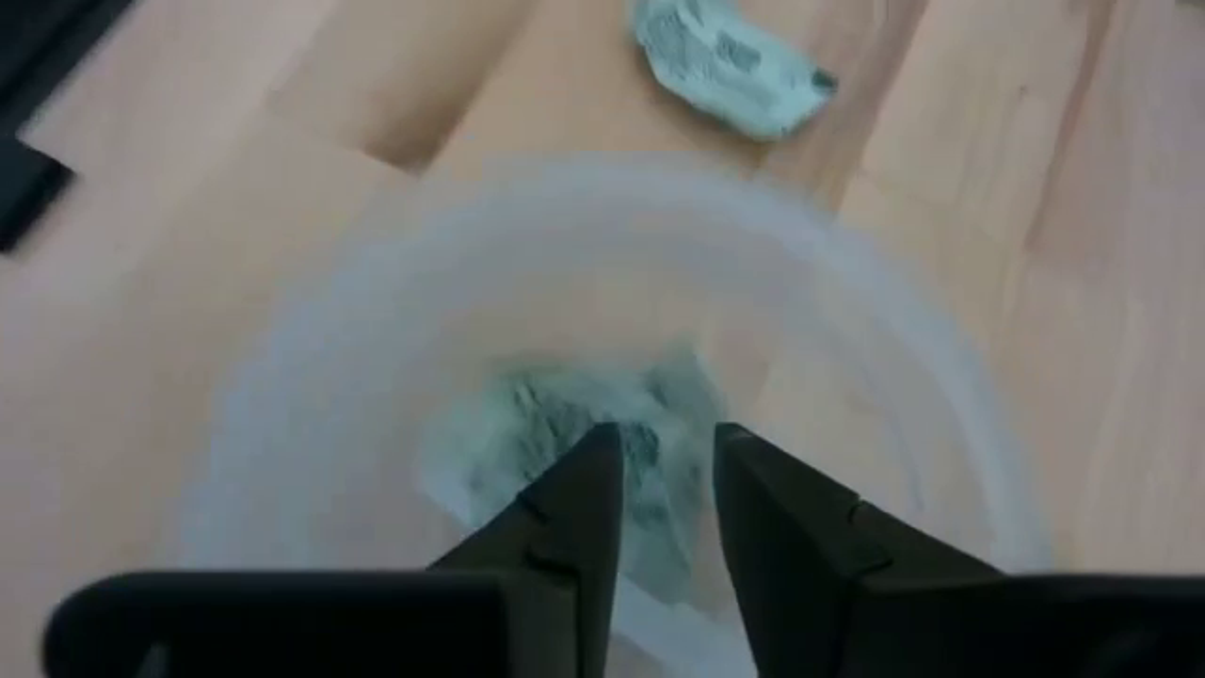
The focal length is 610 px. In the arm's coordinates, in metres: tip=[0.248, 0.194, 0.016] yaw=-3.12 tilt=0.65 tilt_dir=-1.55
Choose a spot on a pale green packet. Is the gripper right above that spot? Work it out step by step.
Pale green packet: at (546, 443)
Where the gripper would land: (657, 459)
Offset right in the picture ≈ -0.024 m
Offset up in the picture ≈ 0.004 m
Picture right, in the arm's axes = (cos(yaw), sin(yaw)) = (cos(-3.12), sin(-3.12)) = (-1.000, -0.022)
Picture up, in the arm's axes = (-sin(yaw), cos(yaw)) = (0.022, -1.000)
Move = offset right × picture right + offset up × picture up = -0.024 × (-1.000, -0.022) + 0.004 × (0.022, -1.000) = (0.024, -0.003) m
New position = tip + move = (0.248, 0.194) + (0.024, -0.003) = (0.272, 0.191) m
Distance to move = √(0.024² + (-0.003)²) = 0.024 m
Lined up (within 0.02 m)? 0.024 ≥ 0.02, so no
